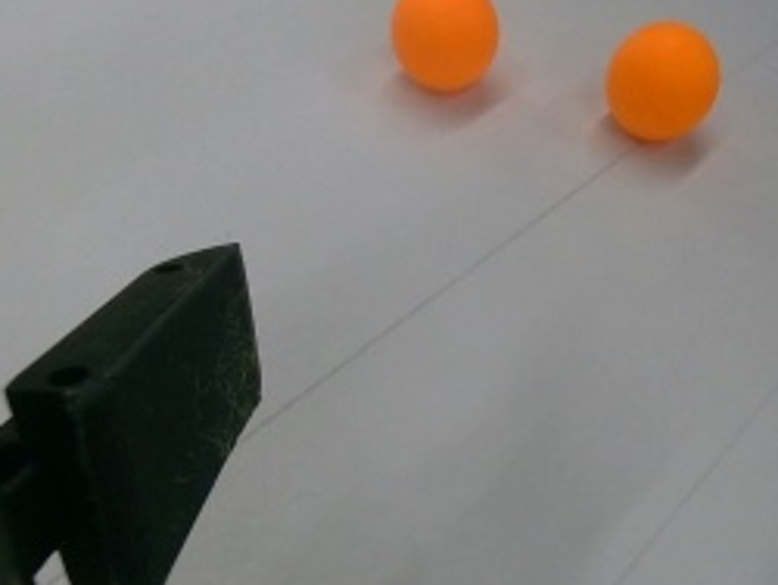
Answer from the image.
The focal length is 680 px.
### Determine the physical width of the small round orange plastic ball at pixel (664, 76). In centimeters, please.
3.7 cm

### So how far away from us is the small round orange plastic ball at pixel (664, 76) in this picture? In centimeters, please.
22.7 cm

